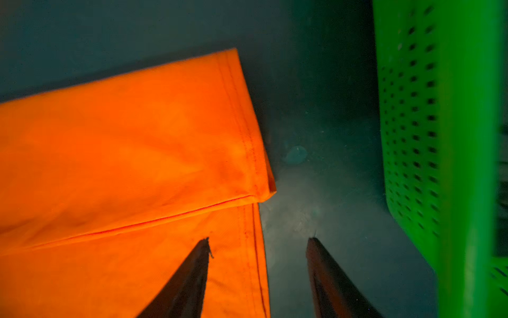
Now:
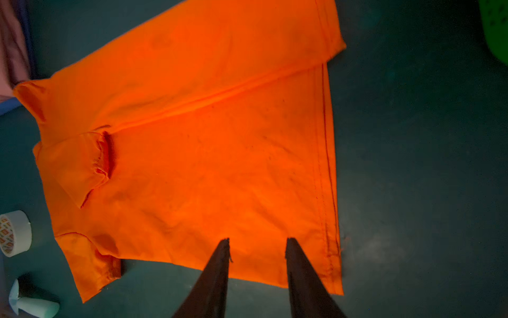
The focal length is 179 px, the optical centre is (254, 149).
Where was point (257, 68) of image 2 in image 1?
[175, 197]
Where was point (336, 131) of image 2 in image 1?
[268, 264]
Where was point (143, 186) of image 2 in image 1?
out of view
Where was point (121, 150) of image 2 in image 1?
out of view
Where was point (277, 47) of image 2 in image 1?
[199, 176]
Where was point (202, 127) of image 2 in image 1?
[105, 259]
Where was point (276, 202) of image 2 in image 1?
out of view
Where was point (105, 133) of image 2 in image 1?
out of view
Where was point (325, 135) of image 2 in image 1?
[257, 269]
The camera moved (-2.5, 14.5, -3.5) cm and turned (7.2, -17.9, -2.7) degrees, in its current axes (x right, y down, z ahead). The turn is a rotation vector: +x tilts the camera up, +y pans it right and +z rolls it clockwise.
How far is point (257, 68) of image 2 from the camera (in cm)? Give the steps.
Match in image 1: (175, 197)
Lens distortion: small, but non-square pixels can throw off triangulation
Depth by eye ≈ 20.3 cm
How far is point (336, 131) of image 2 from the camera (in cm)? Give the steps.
Match in image 1: (268, 264)
Lens distortion: small, but non-square pixels can throw off triangulation
Depth by eye ≈ 18.3 cm
